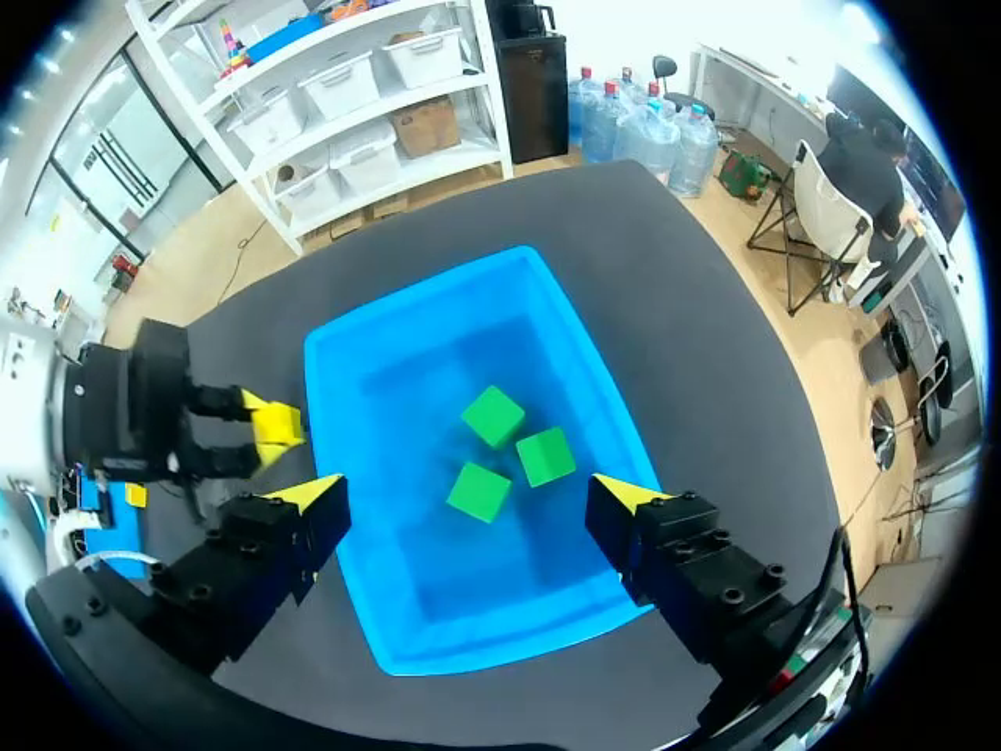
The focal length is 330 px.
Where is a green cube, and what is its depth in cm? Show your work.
Position in the image: (548, 460)
Opposite edges: (537, 433), (554, 479)
Size in the image = √((554 - 537)² + (479 - 433)²) = 49 px
Actual size ≈ 2.9 cm
Depth = focal length × actual size / size in the image = 330 × 2.9 / 49 = 19.5 cm
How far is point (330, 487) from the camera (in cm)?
9.3
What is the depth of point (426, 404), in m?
0.248
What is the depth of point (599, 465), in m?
0.205
